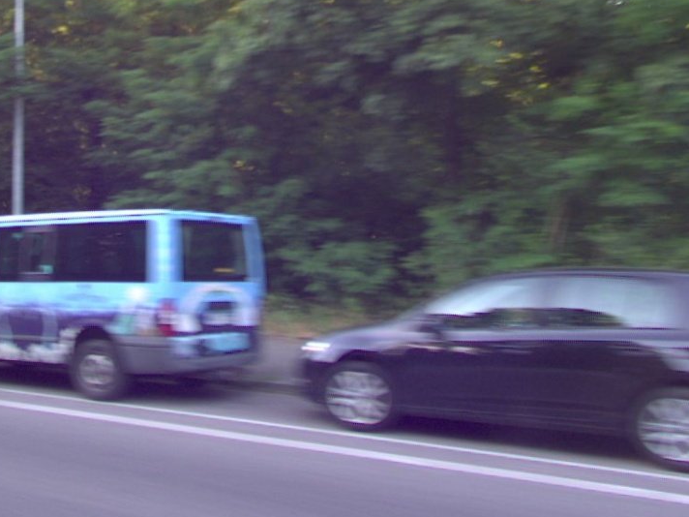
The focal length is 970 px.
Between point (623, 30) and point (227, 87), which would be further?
point (227, 87)

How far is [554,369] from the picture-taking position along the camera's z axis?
318 inches

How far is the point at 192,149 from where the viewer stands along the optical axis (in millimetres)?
18283

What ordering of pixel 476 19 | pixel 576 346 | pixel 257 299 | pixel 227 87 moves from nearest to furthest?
1. pixel 576 346
2. pixel 257 299
3. pixel 476 19
4. pixel 227 87

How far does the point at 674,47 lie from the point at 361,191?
5.46 metres

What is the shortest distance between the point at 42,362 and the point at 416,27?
7.17 m

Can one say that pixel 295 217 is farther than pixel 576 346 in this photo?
Yes

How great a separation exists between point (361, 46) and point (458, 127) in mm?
3805

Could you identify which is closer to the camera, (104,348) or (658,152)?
(104,348)

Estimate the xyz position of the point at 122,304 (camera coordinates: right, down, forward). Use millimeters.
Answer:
(-2283, 473, 9754)

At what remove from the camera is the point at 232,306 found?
10.4 meters

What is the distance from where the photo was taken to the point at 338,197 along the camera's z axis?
18.3 metres

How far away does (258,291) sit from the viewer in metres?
11.1

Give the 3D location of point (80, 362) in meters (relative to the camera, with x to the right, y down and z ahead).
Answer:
(-2.82, 1.09, 10.08)

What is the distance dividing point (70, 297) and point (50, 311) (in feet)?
1.03

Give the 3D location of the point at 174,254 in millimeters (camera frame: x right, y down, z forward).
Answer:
(-1722, -41, 9678)

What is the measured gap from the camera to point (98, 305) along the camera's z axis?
9860 mm

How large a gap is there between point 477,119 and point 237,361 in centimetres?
703

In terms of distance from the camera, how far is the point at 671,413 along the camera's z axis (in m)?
7.70

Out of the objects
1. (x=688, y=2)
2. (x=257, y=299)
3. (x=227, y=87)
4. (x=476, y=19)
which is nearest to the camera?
(x=257, y=299)

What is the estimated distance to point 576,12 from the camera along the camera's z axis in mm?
13790

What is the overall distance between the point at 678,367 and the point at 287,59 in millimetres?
9733

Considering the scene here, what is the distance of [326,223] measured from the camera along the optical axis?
1731 centimetres
